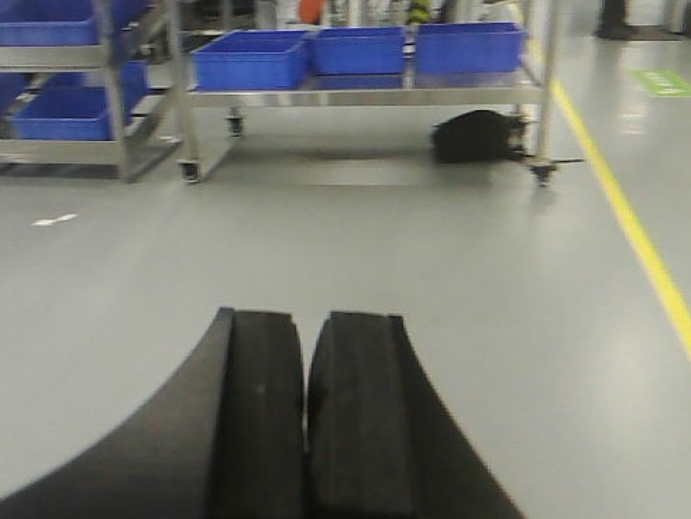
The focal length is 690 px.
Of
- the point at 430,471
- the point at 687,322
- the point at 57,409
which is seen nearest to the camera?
the point at 430,471

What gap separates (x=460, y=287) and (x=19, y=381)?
4.063 feet

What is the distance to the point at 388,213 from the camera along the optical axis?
2.68 metres

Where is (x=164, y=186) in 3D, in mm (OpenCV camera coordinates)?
(-789, -316, 2979)

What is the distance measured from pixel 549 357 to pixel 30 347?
1.32m

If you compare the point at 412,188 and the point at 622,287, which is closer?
the point at 622,287

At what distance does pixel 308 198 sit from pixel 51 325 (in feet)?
3.92

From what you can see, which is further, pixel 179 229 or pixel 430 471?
pixel 179 229

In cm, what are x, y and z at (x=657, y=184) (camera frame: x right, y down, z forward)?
(126.0, -31.2, 293.9)

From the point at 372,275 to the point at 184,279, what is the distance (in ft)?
2.00

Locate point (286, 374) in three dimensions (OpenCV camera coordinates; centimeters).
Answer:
(-0.8, 1.6, 10.0)

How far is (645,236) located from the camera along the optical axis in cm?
251.9

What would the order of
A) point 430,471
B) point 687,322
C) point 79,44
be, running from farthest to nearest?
point 79,44, point 687,322, point 430,471

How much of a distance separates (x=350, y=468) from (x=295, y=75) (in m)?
2.89

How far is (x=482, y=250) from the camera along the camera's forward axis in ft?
7.86

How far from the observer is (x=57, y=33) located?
2866 mm

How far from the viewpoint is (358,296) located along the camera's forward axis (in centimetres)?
209.5

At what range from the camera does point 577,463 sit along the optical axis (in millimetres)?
1328

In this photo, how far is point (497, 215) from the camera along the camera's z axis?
104.15 inches

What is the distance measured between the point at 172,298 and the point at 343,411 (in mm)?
2133

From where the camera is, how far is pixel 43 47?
2.83m

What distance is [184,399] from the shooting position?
3.51 inches

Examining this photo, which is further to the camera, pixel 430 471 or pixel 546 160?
pixel 546 160
